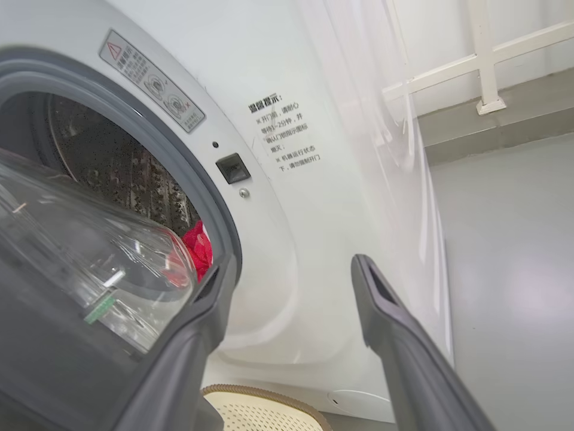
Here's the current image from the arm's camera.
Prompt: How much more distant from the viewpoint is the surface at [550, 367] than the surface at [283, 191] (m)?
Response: 0.207 m.

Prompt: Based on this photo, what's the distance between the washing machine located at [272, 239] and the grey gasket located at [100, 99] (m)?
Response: 0.185 m.

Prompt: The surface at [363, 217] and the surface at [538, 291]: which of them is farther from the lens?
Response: The surface at [538, 291].

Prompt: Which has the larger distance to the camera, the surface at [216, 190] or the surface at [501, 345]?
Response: The surface at [501, 345].

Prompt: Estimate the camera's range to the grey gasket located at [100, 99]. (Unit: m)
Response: 0.239 m.

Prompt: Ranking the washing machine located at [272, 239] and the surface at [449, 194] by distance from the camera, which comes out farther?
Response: The surface at [449, 194].

